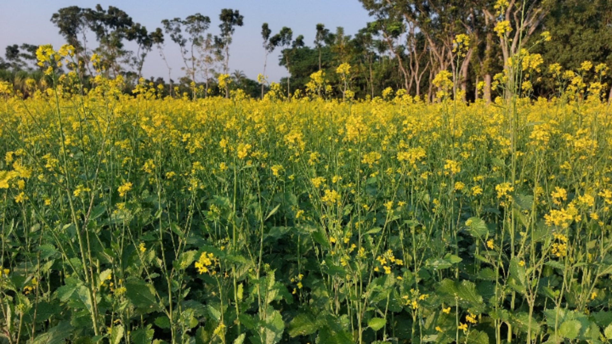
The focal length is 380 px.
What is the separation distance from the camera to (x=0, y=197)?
2471mm

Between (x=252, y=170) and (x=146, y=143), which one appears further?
(x=146, y=143)

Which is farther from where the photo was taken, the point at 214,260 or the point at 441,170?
the point at 441,170

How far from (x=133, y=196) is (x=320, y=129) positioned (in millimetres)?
3178

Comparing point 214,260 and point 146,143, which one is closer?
point 214,260

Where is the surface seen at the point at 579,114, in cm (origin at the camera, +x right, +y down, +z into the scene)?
(245, -51, 337)

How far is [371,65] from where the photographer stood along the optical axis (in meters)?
31.5

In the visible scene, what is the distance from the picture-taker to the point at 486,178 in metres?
3.40

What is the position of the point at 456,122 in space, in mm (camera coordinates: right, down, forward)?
(1680, -554, 4207)

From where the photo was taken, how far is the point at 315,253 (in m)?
2.54

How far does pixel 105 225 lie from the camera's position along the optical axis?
2.51 m

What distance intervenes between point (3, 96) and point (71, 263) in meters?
3.81

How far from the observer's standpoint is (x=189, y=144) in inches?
135

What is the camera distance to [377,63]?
104 feet

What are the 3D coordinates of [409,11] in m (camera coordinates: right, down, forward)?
(5.83, -9.03, 21.14)

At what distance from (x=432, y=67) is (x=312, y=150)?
22914 mm

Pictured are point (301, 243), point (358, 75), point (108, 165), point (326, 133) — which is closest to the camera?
point (301, 243)

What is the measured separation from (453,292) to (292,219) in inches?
54.7

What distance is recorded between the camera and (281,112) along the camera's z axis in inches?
235

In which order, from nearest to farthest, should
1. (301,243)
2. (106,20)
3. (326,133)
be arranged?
(301,243)
(326,133)
(106,20)

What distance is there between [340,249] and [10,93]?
2.84 metres

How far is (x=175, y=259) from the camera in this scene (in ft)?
7.61

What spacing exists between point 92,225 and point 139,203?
574mm
